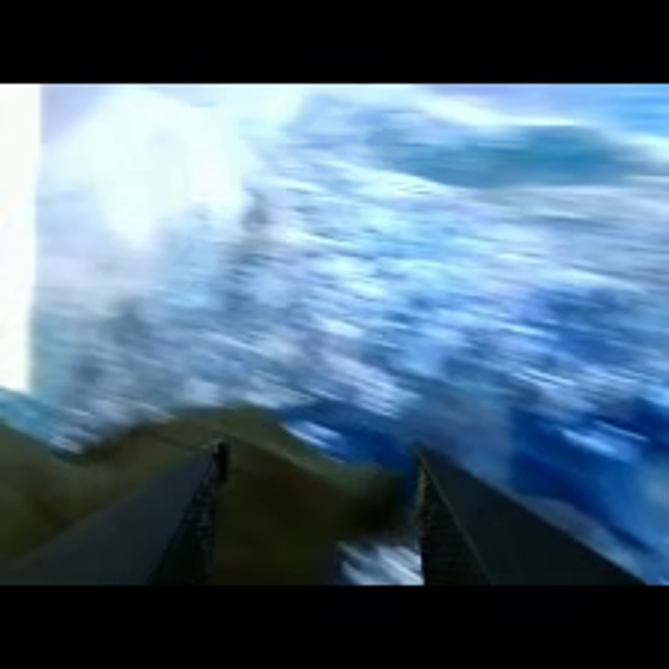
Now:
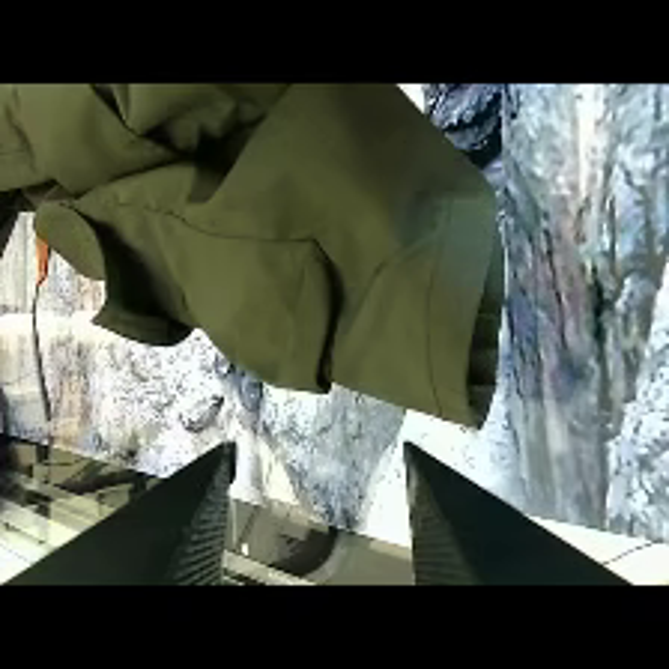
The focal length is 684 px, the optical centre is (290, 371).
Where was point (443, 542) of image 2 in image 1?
on the gripper
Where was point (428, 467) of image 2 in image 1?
on the gripper
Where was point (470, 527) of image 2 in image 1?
on the gripper
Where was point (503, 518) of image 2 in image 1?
on the gripper
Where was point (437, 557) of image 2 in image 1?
on the gripper
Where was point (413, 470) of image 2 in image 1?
on the gripper
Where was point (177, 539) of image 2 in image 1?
on the gripper
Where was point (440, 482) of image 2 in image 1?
on the gripper
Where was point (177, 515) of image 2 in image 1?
on the gripper
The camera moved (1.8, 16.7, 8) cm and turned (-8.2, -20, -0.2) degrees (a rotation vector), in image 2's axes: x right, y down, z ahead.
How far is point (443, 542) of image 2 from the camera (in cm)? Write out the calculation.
Match in image 1: it moves with the camera, so can't triangulate
Depth: about 13.0 cm
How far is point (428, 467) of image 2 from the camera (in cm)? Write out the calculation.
Match in image 1: it moves with the camera, so can't triangulate
Depth: about 14.8 cm
